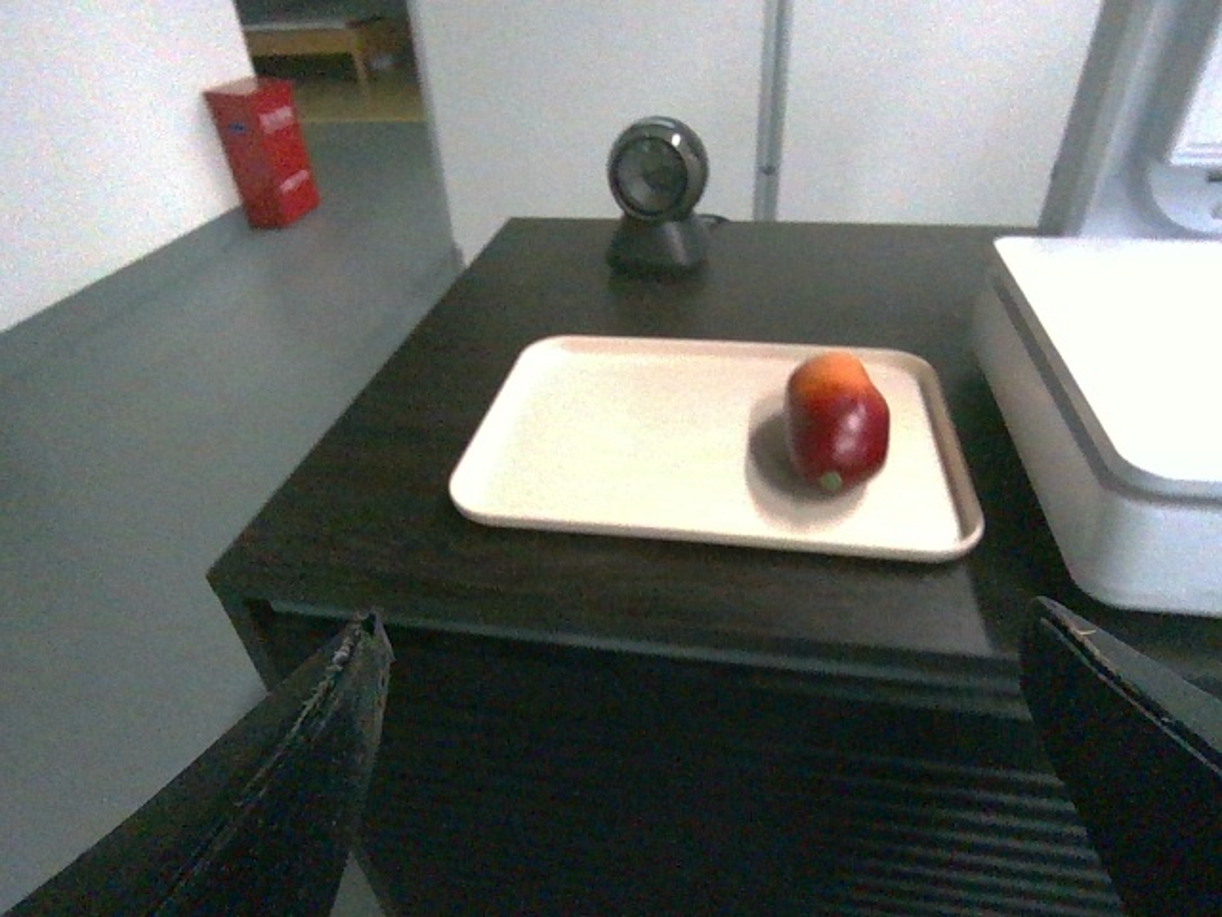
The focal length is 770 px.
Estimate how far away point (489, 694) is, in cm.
42.5
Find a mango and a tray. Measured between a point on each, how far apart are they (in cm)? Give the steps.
Mango: pixel (837, 417), depth ≈ 42.8 cm
Tray: pixel (629, 430), depth ≈ 51.9 cm
Offset in the image plane ≈ 11.6 cm
Depth offset = 51.9 - 42.8 = 9.1 cm
Straight-line distance = √(offset in the image plane² + depth offset²) = √(11.6² + 9.1²) = 14.7 cm
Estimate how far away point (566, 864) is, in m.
0.50
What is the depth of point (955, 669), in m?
0.36
